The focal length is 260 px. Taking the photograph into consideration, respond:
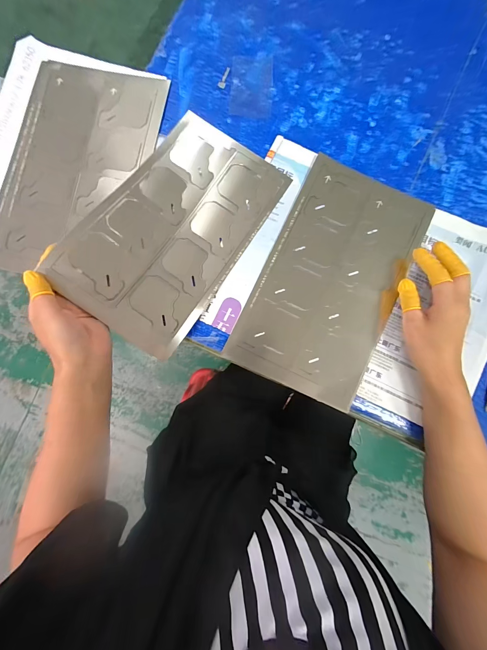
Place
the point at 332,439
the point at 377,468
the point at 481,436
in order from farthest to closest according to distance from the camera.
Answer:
the point at 377,468
the point at 332,439
the point at 481,436

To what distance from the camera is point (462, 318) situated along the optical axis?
29.2 cm

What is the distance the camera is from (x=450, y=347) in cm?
29.3

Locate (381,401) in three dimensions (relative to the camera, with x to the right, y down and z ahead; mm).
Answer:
(177, 98, 340)

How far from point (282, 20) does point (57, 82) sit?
1.075 ft

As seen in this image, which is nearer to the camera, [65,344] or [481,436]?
[65,344]

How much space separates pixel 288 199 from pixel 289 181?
26 millimetres

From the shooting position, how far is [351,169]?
36.4 centimetres

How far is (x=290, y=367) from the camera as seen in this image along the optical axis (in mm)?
343

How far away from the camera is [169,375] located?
1.09 meters

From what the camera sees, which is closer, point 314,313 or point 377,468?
point 314,313

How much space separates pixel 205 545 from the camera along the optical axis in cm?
19.8

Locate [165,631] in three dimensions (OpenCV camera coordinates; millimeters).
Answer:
(-44, 174, 150)

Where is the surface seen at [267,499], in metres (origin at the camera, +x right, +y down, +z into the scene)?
(0.023, 0.164, 0.249)

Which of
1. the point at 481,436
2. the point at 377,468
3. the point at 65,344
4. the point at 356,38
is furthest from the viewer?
the point at 377,468

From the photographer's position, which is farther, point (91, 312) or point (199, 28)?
point (199, 28)

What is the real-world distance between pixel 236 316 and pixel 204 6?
1.455 feet

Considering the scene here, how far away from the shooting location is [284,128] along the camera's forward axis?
1.200 feet

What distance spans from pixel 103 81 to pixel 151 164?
0.478 feet

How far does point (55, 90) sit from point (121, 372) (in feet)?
2.99

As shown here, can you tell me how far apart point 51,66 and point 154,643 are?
619 millimetres

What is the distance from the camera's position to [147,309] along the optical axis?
32.7 centimetres

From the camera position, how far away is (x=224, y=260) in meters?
0.35
